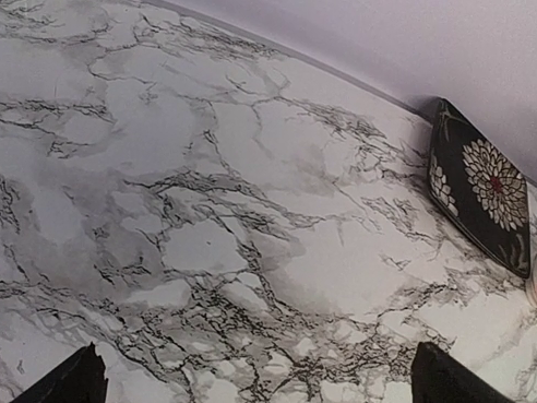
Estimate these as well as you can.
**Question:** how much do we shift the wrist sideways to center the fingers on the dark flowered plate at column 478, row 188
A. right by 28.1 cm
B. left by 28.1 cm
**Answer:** A

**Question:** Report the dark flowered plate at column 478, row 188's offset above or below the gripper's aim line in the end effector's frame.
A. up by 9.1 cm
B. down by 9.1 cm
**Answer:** B

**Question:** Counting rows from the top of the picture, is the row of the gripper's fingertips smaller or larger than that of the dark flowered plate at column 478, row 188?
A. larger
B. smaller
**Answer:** A

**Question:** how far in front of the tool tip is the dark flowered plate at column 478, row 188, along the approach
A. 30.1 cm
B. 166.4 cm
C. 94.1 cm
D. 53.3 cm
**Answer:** A

